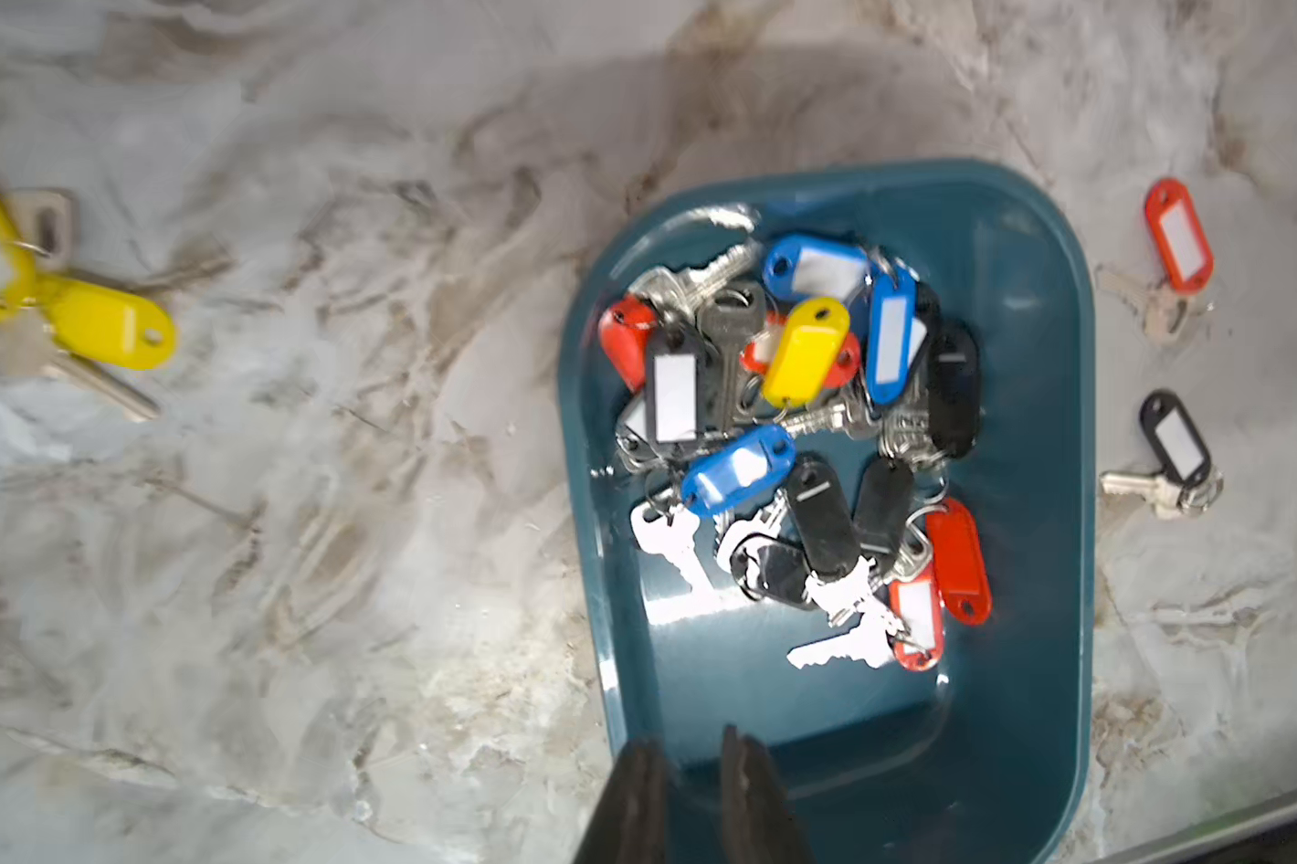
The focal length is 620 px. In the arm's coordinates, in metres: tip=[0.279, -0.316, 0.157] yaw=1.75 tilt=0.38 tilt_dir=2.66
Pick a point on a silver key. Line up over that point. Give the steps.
Silver key: at (662, 529)
Going straight down, the gripper lands at: (611, 505)
Error right in the picture ≈ 0.021 m
Error up in the picture ≈ -0.014 m
Picture right, in the arm's axes = (cos(yaw), sin(yaw)) = (cos(1.75), sin(1.75)) = (-0.178, 0.984)
Picture up, in the arm's axes = (-sin(yaw), cos(yaw)) = (-0.984, -0.178)
Move = error right * picture right + error up * picture up = 0.021 * (-0.178, 0.984) + (-0.014) * (-0.984, -0.178) = (0.010, 0.023) m
Target = tip + move = (0.279, -0.316) + (0.010, 0.023) = (0.289, -0.293) m
Length of the move = sqrt(0.010^2 + 0.023^2) = 0.025 m
Lined up to begin with (within 0.02 m)? 0.025 >= 0.02, so no
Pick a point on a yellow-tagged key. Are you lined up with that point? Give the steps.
Yellow-tagged key: at (814, 331)
Going straight down, the gripper lands at: (611, 505)
Error right in the picture ≈ 0.072 m
Error up in the picture ≈ 0.057 m
Picture right, in the arm's axes = (cos(yaw), sin(yaw)) = (cos(1.75), sin(1.75)) = (-0.178, 0.984)
Picture up, in the arm's axes = (-sin(yaw), cos(yaw)) = (-0.984, -0.178)
Move = error right * picture right + error up * picture up = 0.072 * (-0.178, 0.984) + 0.057 * (-0.984, -0.178) = (-0.069, 0.061) m
Target = tip + move = (0.279, -0.316) + (-0.069, 0.061) = (0.210, -0.255) m
Length of the move = sqrt((-0.069)^2 + 0.061^2) = 0.092 m
Lined up (within 0.02 m)? 0.092 >= 0.02, so no
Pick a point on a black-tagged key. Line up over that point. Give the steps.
Black-tagged key: at (814, 487)
Going straight down, the gripper lands at: (611, 505)
Error right in the picture ≈ 0.081 m
Error up in the picture ≈ -0.001 m
Picture right, in the arm's axes = (cos(yaw), sin(yaw)) = (cos(1.75), sin(1.75)) = (-0.178, 0.984)
Picture up, in the arm's axes = (-sin(yaw), cos(yaw)) = (-0.984, -0.178)
Move = error right * picture right + error up * picture up = 0.081 * (-0.178, 0.984) + (-0.001) * (-0.984, -0.178) = (-0.013, 0.080) m
Target = tip + move = (0.279, -0.316) + (-0.013, 0.080) = (0.266, -0.236) m
Length of the move = sqrt((-0.013)^2 + 0.080^2) = 0.081 m
Lined up to begin with (within 0.02 m)? 0.081 >= 0.02, so no
